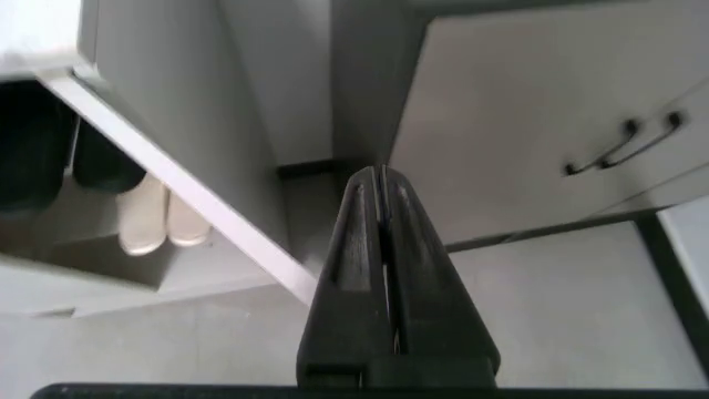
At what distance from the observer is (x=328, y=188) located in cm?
111.8

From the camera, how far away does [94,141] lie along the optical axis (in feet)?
1.286

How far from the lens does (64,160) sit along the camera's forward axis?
0.403m

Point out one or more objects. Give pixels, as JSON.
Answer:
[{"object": "door", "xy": [510, 122]}]

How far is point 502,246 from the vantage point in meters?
1.065

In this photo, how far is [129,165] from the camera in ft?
1.327

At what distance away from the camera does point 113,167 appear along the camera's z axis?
392 mm

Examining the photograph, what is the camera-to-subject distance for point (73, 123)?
40.6 cm

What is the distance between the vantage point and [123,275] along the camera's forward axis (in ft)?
2.448
